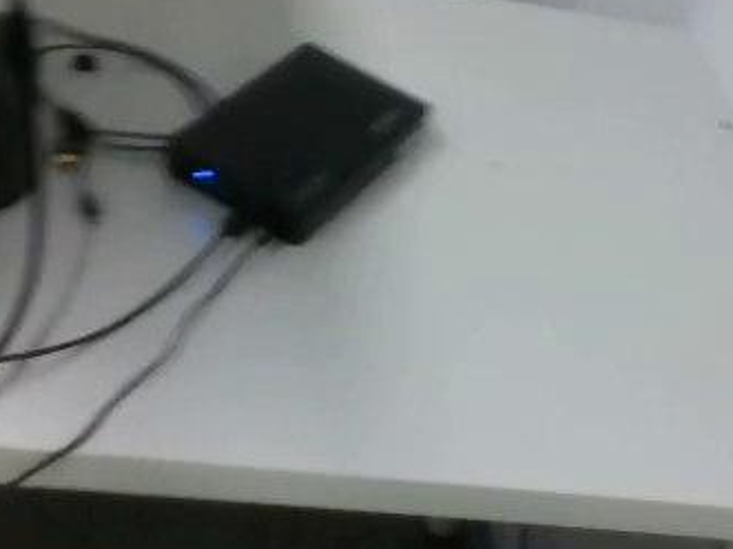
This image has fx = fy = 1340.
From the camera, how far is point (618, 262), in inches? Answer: 40.9
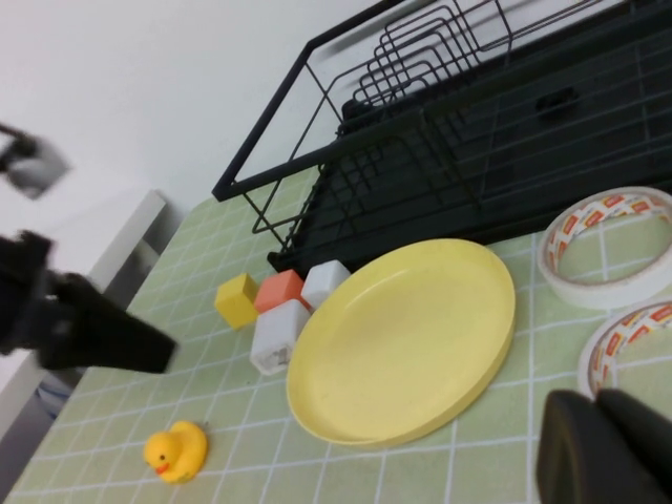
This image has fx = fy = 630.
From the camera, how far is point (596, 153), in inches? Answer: 19.3
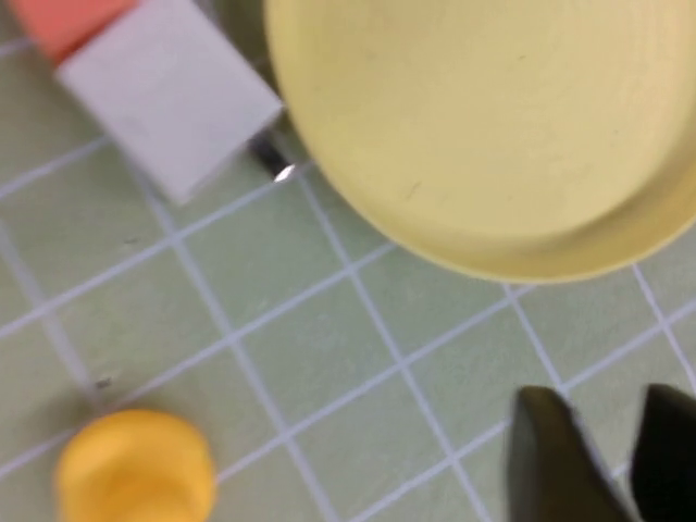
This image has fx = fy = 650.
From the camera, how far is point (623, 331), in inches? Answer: 10.6
